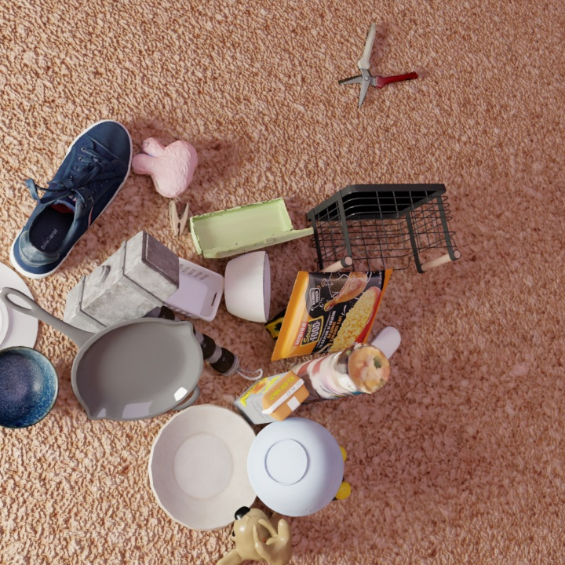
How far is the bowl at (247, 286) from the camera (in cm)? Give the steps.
Edges: (253, 251), (253, 322)
Real size parallel to the image plane ≈ 11.5 cm
Apparent size = 322 - 251 = 71 px
Focal length ≈ 720 px
Distance from the camera = focal length * real size / apparent size = 720 * 11.5 / 71 = 116.6 cm
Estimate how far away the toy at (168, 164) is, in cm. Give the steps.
Edges: (131, 163), (198, 163)
Real size parallel to the image plane ≈ 11.1 cm
Apparent size = 198 - 131 = 67 px
Distance from the camera = focal length * real size / apparent size = 720 * 11.1 / 67 = 119.3 cm
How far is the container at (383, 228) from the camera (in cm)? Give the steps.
Edges: (306, 217), (450, 217)
Real size parallel to the image plane ≈ 25.4 cm
Apparent size = 450 - 306 = 144 px
Distance from the camera = focal length * real size / apparent size = 720 * 25.4 / 144 = 127.0 cm
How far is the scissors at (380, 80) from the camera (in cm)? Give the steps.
Edges: (371, 23), (417, 78)
Real size parallel to the image plane ≈ 14.4 cm
Apparent size = sqrt((417 - 371)^2 + (78 - 23)^2) = 72 px
Distance from the camera = focal length * real size / apparent size = 720 * 14.4 / 72 = 144.0 cm
